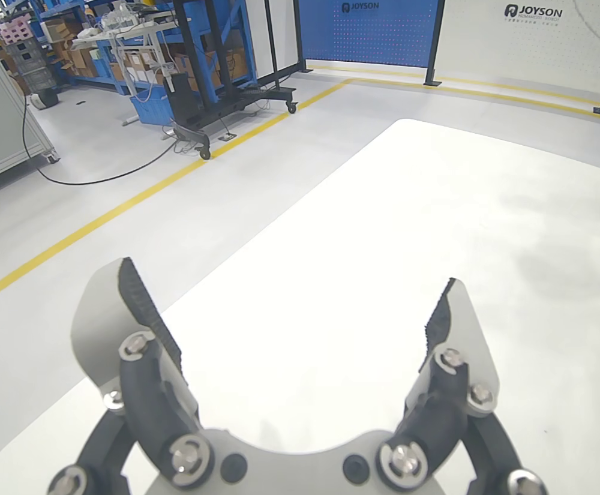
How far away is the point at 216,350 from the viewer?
32.0cm

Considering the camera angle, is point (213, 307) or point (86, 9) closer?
point (213, 307)

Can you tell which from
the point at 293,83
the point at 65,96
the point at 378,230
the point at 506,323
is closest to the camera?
the point at 506,323

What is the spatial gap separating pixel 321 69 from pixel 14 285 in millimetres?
3590

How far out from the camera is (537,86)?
2333mm

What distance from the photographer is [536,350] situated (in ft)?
1.01

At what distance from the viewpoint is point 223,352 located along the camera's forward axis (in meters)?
0.32

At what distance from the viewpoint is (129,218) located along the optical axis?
1.63m

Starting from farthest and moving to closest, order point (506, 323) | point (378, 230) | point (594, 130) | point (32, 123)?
point (32, 123)
point (594, 130)
point (378, 230)
point (506, 323)

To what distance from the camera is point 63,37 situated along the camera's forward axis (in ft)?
12.72

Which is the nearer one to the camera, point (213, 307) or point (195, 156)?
point (213, 307)

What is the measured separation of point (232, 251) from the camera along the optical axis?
4.387ft

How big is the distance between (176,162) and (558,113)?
2.97 m

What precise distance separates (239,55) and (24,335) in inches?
113.42

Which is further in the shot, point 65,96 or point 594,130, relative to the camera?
point 65,96

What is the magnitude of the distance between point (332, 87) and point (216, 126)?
51.46 inches

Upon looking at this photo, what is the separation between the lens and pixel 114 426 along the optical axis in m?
0.07

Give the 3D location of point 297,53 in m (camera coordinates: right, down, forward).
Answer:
(-0.025, -2.268, 3.428)

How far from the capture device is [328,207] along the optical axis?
20.23 inches

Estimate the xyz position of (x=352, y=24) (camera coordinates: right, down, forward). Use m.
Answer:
(0.524, -2.228, 2.916)

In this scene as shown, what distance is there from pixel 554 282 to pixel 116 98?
455.8 centimetres

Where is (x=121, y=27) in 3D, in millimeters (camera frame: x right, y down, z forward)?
(-1245, -1541, 1979)

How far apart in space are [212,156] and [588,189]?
6.714 ft
